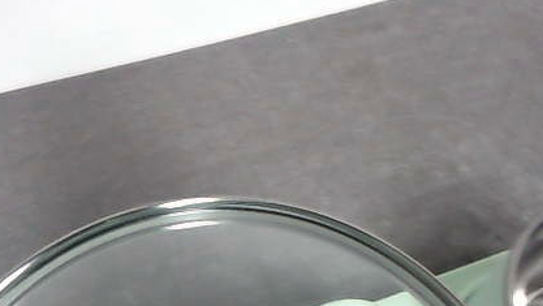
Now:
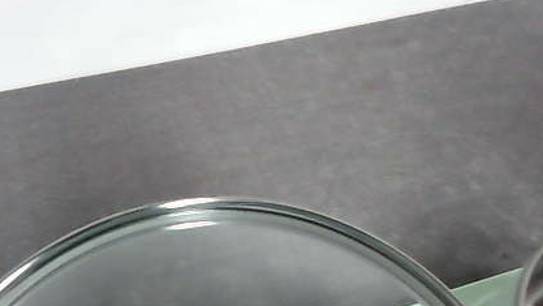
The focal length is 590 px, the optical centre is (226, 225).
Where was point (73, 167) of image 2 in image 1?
[60, 169]
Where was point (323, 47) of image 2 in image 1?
[306, 36]
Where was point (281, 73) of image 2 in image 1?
[265, 64]
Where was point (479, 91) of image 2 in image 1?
[464, 73]
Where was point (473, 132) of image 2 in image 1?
[459, 114]
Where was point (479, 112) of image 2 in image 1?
[465, 94]
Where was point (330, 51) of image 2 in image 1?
[313, 40]
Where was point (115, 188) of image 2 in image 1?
[103, 188]
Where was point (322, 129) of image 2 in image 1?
[308, 119]
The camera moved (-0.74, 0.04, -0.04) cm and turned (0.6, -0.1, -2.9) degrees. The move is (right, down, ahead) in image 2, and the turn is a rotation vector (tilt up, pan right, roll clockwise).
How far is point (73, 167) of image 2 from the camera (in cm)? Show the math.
Same point in image 1: (60, 169)
Lens distortion: small
Corrected for the turn = (60, 169) rotated by (-0.6, 0.1, 2.9) degrees = (64, 167)
Parallax in x = 64 - 73 = -9 px, too small to triangulate
Depth ~ 49.2 cm
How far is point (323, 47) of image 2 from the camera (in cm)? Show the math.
Same point in image 1: (306, 36)
Lens distortion: small
Corrected for the turn = (306, 36) rotated by (-0.6, 0.1, 2.9) degrees = (316, 47)
Parallax in x = 316 - 323 = -7 px, too small to triangulate
Depth ~ 59.7 cm
